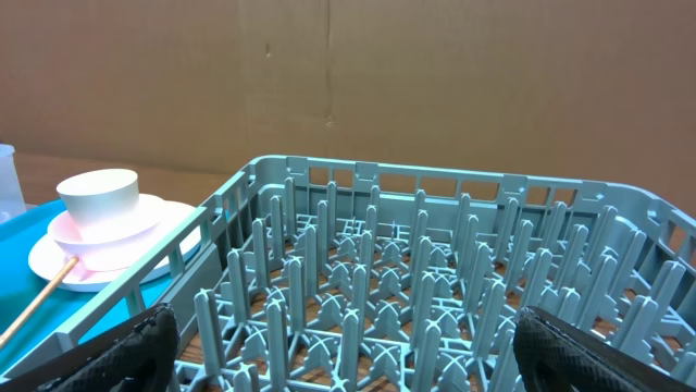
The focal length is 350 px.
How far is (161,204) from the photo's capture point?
1.453 ft

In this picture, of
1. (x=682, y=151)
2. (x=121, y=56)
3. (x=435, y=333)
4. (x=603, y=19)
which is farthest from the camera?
(x=121, y=56)

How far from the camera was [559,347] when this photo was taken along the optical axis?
2.98 inches

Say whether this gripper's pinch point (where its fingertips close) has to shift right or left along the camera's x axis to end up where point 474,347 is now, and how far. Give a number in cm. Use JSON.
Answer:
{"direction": "right", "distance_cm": 10.9}

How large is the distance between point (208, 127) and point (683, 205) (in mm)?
790

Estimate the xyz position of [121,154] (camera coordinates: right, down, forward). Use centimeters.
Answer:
(-45.7, -8.3, 71.6)

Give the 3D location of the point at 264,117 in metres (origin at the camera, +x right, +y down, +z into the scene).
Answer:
(-0.140, -0.135, 0.615)

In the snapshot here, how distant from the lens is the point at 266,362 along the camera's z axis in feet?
0.93

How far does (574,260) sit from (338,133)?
0.38 m

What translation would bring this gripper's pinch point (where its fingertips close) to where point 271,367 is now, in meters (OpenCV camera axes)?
(-0.052, 0.089, 0.156)

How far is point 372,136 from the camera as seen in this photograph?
0.59 m

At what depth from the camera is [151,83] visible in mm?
636

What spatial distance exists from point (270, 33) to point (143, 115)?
0.31 metres

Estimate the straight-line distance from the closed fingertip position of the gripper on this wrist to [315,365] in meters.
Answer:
0.21

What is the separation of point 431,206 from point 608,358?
15.23 inches

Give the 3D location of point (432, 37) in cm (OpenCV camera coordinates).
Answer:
(12.7, -22.8, 51.1)

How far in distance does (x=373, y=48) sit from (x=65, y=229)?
46.0 centimetres

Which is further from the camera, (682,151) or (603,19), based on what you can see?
(682,151)

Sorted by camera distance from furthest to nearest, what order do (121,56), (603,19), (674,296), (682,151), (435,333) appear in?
(121,56), (682,151), (603,19), (674,296), (435,333)

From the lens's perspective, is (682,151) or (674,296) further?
(682,151)

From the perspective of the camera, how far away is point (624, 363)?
6.3 cm

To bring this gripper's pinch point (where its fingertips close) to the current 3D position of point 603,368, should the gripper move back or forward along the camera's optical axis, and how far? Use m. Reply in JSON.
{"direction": "back", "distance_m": 0.031}

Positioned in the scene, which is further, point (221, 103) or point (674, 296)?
point (221, 103)

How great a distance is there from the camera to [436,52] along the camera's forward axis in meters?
0.52

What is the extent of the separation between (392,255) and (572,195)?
0.24 metres

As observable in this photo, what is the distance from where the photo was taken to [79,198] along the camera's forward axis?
365 millimetres

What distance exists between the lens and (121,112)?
0.68 m
